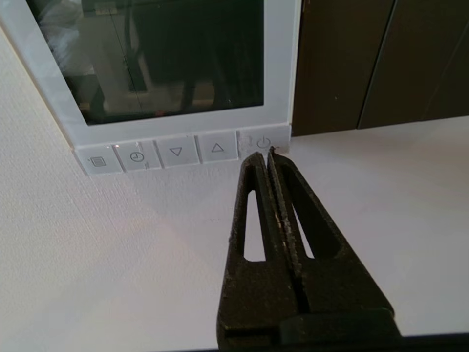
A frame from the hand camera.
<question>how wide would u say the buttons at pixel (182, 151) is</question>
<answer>Approximately 0.6 inches</answer>
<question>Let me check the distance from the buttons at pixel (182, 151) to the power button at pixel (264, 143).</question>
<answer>Approximately 1.3 inches</answer>
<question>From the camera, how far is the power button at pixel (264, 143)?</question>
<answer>Approximately 4.8 inches</answer>
